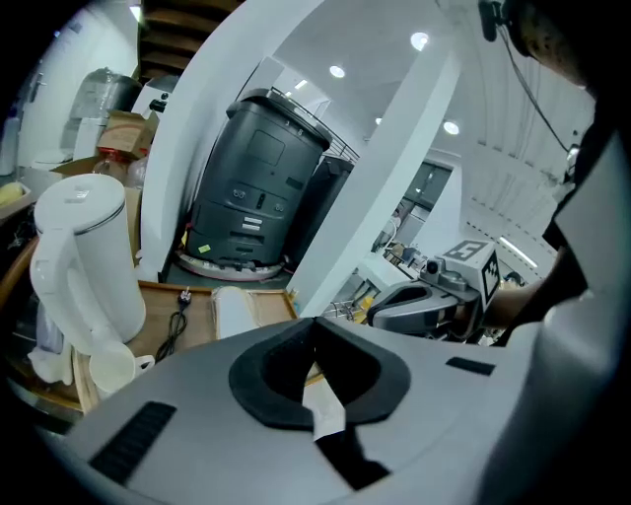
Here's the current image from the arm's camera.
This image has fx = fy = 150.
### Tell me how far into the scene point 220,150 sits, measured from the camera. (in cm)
54.8 cm

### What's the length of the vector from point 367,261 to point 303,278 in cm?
43.1 cm

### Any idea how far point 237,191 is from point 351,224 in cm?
57.9 cm

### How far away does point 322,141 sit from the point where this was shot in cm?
70.7 cm

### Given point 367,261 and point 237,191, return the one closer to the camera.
point 237,191

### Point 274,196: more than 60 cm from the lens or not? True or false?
true

